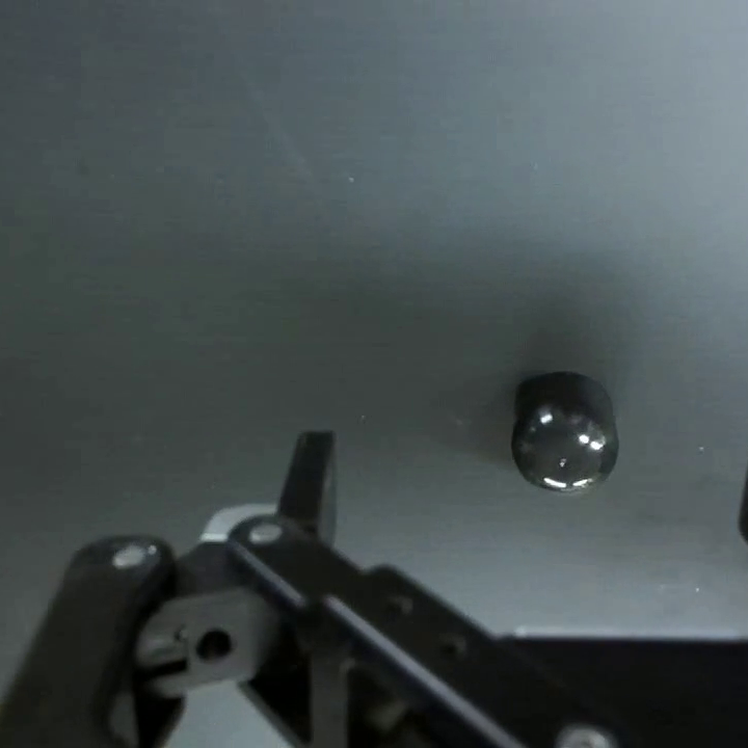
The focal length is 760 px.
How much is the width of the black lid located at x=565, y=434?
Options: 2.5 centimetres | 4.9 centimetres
4.9 centimetres
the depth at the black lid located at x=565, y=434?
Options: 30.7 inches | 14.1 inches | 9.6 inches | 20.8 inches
14.1 inches
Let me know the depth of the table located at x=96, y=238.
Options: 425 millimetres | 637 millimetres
425 millimetres
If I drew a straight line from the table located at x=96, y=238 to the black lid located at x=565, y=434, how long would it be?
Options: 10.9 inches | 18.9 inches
10.9 inches
